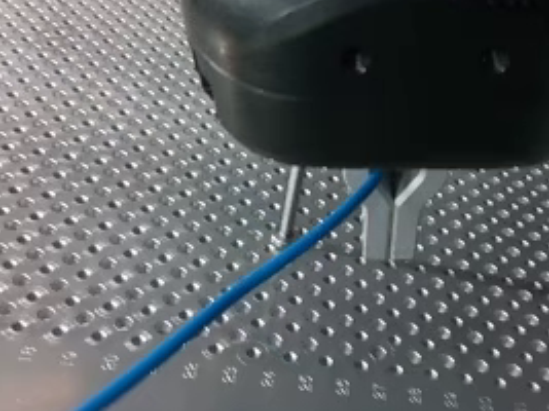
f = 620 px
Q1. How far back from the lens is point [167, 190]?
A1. 428mm.

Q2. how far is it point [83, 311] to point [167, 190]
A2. 108mm.

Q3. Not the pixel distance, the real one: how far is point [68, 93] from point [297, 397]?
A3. 303mm.

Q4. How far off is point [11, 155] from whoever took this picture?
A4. 436mm.

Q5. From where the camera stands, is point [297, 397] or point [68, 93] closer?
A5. Point [297, 397].

